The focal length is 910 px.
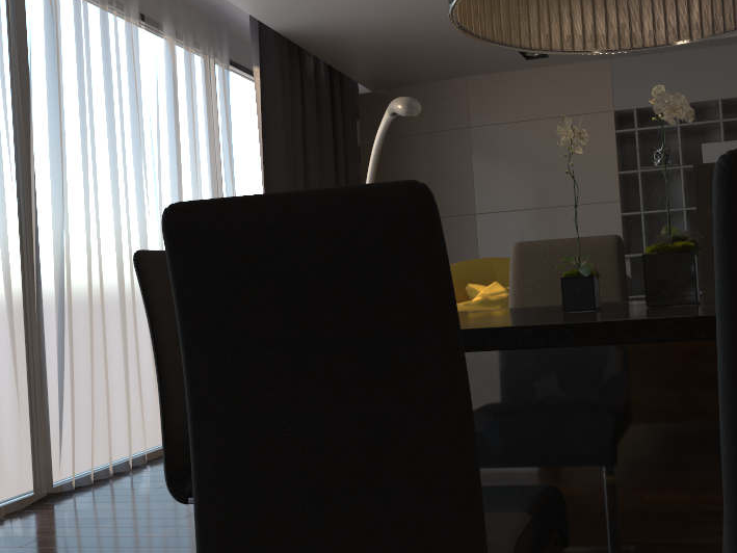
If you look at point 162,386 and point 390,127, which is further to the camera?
point 390,127

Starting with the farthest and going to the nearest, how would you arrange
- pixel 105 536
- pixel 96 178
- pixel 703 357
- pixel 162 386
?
pixel 96 178 > pixel 105 536 > pixel 162 386 > pixel 703 357

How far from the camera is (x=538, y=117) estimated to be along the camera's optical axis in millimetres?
7031

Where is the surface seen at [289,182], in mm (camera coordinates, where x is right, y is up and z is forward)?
(-504, 618, 6164)

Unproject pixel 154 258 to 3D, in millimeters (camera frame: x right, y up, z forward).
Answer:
(-482, 42, 2210)

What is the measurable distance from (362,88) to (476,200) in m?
1.57

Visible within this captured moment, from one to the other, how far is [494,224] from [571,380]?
5.32 m

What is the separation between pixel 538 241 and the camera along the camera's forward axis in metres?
2.95

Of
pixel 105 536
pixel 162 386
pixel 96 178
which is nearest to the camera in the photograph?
pixel 162 386

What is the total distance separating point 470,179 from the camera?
7258 millimetres

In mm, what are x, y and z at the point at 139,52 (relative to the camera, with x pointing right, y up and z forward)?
(-1242, 1242, 5331)

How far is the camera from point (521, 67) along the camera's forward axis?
275 inches

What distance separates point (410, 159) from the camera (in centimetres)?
754

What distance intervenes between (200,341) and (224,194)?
5.06m

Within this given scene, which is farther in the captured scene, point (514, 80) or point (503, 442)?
point (514, 80)

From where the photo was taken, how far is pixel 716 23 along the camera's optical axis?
2.08 meters

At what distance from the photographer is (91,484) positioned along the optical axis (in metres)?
4.69

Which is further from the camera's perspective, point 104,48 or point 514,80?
point 514,80

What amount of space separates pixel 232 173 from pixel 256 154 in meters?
0.73

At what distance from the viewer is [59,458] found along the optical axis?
14.5ft

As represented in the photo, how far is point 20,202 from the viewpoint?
4.31m

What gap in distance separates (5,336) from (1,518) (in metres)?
0.74

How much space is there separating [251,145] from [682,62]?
3.26 metres
